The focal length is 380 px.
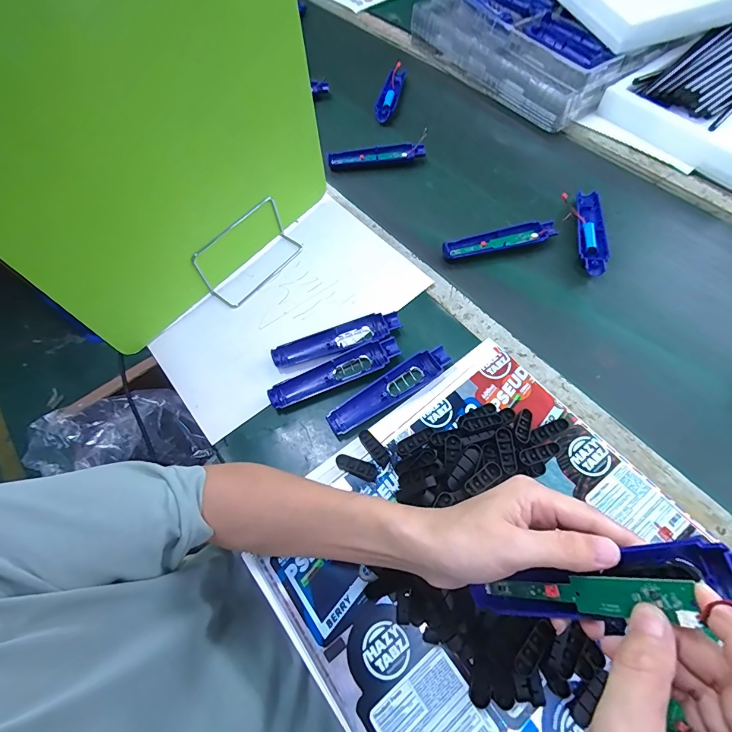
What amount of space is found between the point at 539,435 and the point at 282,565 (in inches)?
12.10

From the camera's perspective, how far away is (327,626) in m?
0.360

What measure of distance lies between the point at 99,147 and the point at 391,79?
71.7 cm

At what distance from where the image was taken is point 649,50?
678mm

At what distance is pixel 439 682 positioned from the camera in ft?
1.110

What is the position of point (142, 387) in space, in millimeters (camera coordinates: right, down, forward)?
(-550, 53, 939)

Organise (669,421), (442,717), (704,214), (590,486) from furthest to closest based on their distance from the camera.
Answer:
(704,214) → (669,421) → (590,486) → (442,717)

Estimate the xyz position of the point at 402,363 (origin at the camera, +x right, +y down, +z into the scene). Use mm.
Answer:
(46, -3, 477)

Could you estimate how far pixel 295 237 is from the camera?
23.93 inches

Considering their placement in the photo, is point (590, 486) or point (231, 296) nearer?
point (590, 486)

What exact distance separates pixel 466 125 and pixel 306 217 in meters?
0.410

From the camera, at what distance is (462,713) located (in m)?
0.328

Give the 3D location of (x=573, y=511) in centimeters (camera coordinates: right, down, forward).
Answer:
(13.3, 9.3, 24.4)

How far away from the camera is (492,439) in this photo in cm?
41.4

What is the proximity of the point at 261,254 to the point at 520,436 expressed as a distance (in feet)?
1.477

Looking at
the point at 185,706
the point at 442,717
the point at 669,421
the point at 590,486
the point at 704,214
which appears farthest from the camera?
the point at 704,214

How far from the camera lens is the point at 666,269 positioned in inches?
21.84

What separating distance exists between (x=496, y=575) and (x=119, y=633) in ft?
0.839

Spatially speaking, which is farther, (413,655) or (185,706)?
(413,655)

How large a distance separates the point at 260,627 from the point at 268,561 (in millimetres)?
141

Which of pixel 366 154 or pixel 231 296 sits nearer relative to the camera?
pixel 231 296

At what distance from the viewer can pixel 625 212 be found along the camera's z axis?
606 millimetres

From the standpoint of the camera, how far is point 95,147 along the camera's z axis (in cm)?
26.5
